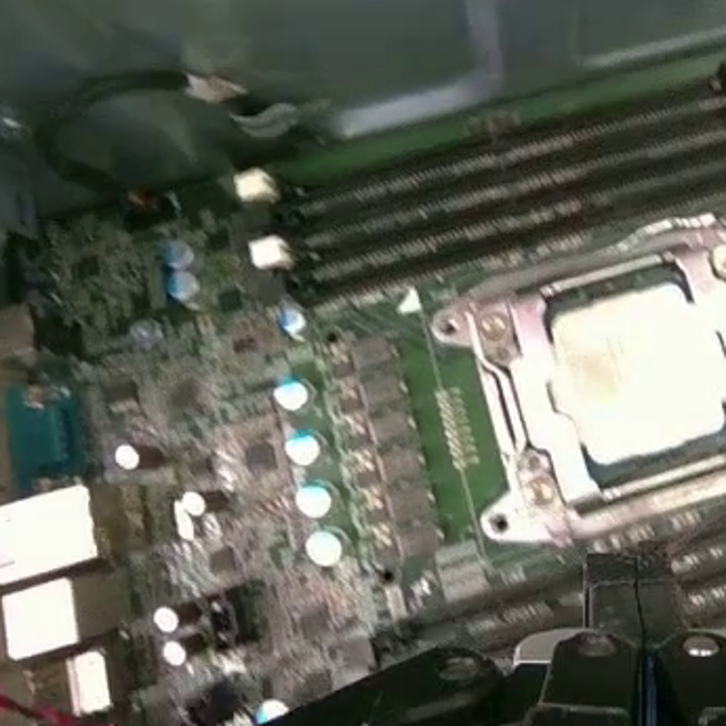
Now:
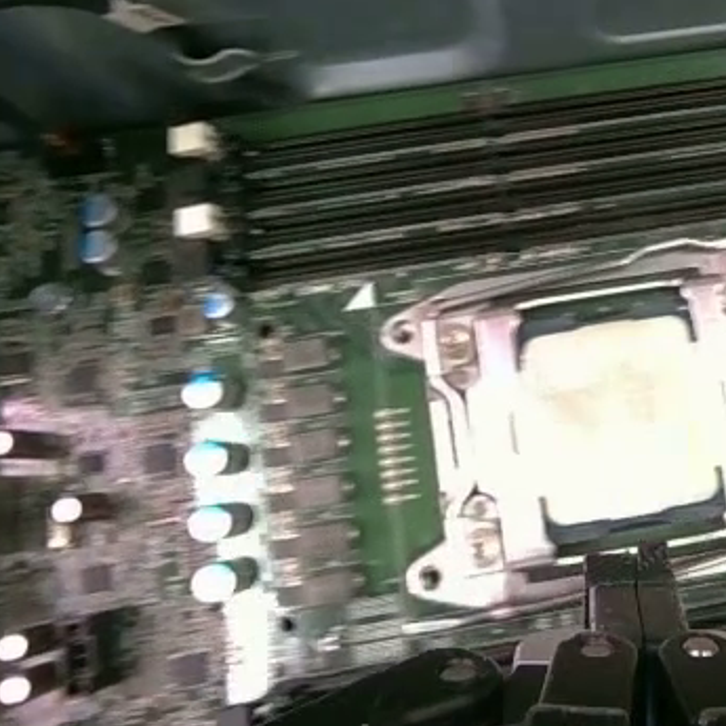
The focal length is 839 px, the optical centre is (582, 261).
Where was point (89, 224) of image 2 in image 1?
[172, 266]
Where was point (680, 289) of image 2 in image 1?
[674, 262]
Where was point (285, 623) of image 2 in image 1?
[384, 576]
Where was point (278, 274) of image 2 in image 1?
[336, 290]
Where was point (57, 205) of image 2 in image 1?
[138, 254]
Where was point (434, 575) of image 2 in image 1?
[502, 520]
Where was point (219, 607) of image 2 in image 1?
[329, 569]
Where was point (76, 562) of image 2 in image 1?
[203, 549]
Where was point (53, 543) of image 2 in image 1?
[181, 535]
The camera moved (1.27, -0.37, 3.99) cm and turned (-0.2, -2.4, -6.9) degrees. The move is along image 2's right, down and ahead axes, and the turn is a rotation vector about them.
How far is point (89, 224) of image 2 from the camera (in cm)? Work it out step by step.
Match in image 1: (172, 266)
Lens distortion: small
With the camera's turn undone = (172, 266) rotated by (0.2, 2.4, 6.9) degrees = (217, 217)
Parallax in x = 217 - 89 = 128 px
Pixels from centre = 217 - 582 = -365 px
Depth = (focal length * move right - pixels from centre * move ahead) / parallax = (839 * 1.27 - (-365) * 3.99) / 128 = (1065.53 - (-1456.35)) / 128 = 2521.88 / 128 = 19.7 cm
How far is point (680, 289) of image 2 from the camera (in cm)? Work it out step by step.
Match in image 1: (674, 262)
Lens distortion: small
With the camera's turn undone = (674, 262) rotated by (0.2, 2.4, 6.9) degrees = (709, 272)
Parallax in x = 709 - 680 = 29 px
Pixels from centre = 709 - 582 = 127 px
Depth = (focal length * move right - pixels from centre * move ahead) / parallax = (839 * 1.27 - 127 * 3.99) / 29 = (1065.53 - 506.73) / 29 = 558.8 / 29 = 19.3 cm
